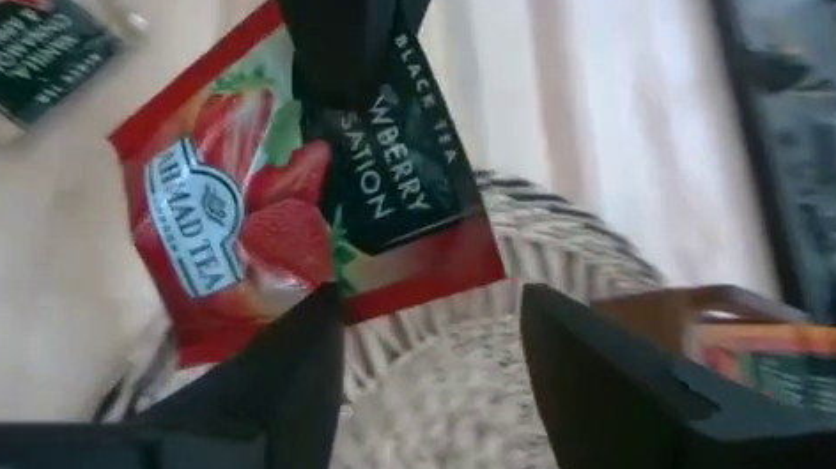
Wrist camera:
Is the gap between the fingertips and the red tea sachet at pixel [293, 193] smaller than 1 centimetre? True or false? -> false
